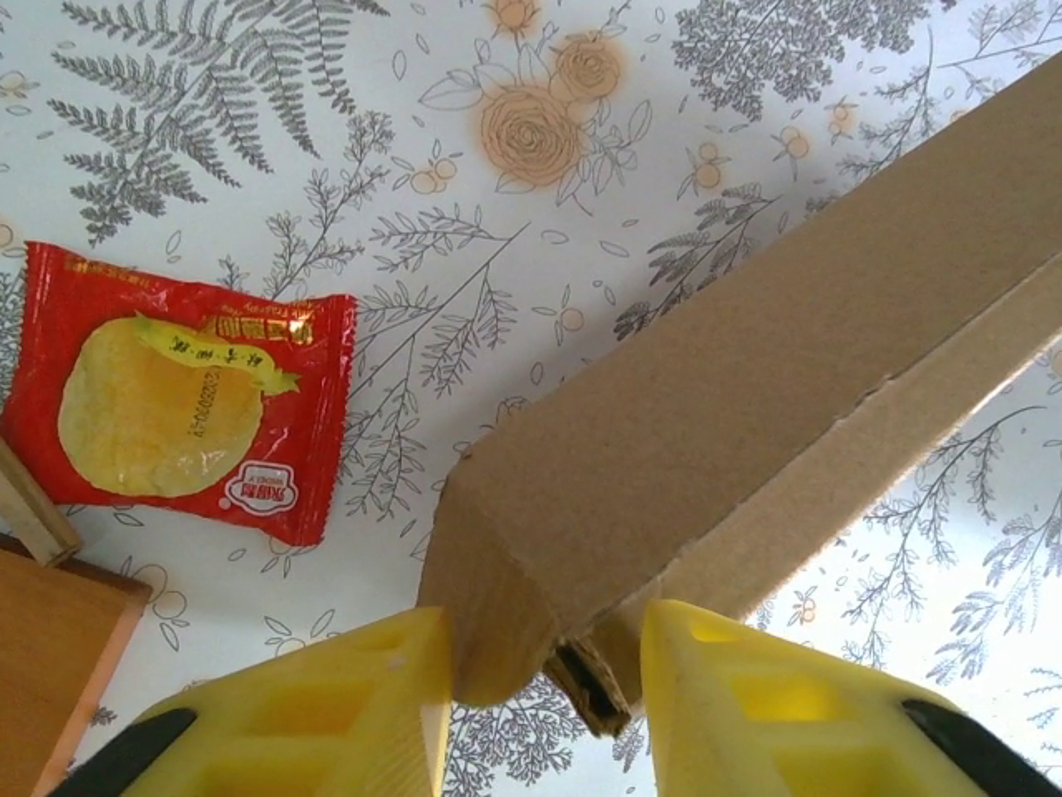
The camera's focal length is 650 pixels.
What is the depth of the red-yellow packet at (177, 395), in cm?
20.2
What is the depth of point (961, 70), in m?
0.311
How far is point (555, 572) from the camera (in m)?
0.088
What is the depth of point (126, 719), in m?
0.203
